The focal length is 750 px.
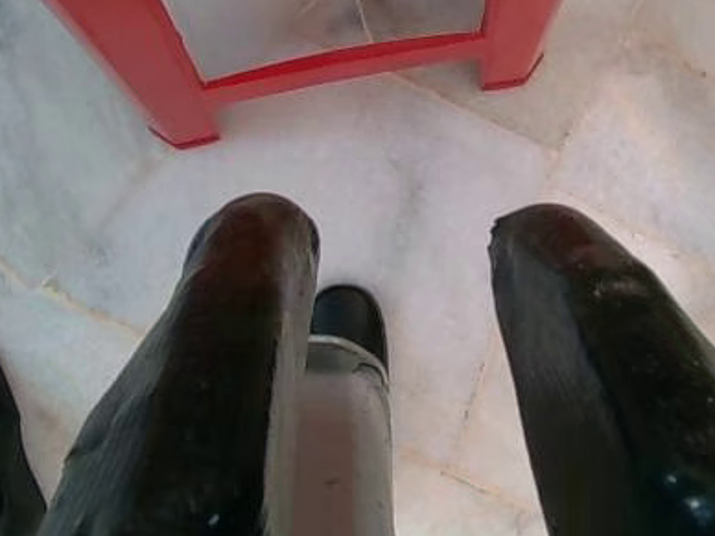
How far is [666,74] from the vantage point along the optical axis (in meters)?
0.627

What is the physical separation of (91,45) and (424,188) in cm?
31.6

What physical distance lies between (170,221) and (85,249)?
7.8cm

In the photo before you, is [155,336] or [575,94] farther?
[575,94]

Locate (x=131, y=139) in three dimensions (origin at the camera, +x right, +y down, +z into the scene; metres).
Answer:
(-0.198, -0.114, 0.638)

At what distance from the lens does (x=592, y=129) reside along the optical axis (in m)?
0.631

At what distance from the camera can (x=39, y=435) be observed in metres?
0.654

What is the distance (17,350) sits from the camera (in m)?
0.652

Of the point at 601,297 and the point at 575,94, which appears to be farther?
the point at 575,94

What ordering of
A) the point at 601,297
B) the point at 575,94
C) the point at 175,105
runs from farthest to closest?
the point at 575,94, the point at 175,105, the point at 601,297

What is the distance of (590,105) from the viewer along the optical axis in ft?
2.066

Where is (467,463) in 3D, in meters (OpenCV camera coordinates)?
(0.093, 0.167, 0.644)

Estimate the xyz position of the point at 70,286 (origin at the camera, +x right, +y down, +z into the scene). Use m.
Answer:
(-0.251, 0.015, 0.648)

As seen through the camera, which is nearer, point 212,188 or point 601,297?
point 601,297

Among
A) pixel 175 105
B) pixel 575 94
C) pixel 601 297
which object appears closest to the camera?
pixel 601 297

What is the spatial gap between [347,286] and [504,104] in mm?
210

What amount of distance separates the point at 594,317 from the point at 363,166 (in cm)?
57.7

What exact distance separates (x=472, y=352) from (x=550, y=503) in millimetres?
570

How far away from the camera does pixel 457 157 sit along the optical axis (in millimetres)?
634

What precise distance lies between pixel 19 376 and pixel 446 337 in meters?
0.372

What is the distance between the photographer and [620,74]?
0.628 m

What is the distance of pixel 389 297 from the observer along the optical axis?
64.3 cm

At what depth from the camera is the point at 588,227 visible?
0.276 ft
